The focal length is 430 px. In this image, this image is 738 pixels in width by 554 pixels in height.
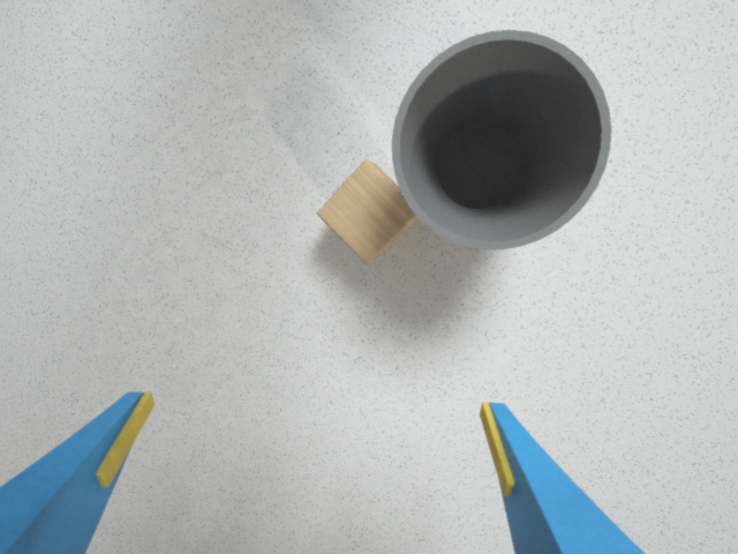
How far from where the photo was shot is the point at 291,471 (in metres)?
0.291

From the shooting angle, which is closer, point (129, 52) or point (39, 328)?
point (129, 52)

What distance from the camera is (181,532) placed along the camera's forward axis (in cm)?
31.6

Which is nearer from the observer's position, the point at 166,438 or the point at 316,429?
the point at 316,429

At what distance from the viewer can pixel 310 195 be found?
25.7cm

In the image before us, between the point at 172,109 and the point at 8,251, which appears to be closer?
the point at 172,109

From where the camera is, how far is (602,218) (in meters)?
0.230

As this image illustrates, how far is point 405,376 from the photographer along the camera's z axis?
26.5cm

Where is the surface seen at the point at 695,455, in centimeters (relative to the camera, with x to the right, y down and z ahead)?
(18.5, 10.1, 24.1)

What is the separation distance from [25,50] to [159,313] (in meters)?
0.190

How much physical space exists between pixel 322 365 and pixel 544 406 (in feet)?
0.451

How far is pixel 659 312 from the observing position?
23.2cm

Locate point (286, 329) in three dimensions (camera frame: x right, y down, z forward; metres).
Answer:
(-0.053, 0.034, 0.274)

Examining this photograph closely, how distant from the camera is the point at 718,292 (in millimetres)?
225

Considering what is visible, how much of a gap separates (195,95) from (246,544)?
0.308 meters

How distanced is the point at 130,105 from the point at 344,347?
0.204 metres

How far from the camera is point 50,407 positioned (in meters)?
0.320
